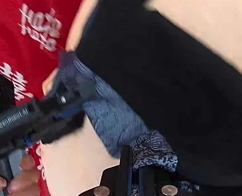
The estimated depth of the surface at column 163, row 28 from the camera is 23.2 centimetres.
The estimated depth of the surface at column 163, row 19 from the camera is 23.4 centimetres.
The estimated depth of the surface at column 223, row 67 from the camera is 17.0 centimetres.
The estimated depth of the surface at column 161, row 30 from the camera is 23.3 centimetres.
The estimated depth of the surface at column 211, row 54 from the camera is 18.0 centimetres.
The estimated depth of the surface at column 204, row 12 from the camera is 18.4 centimetres.
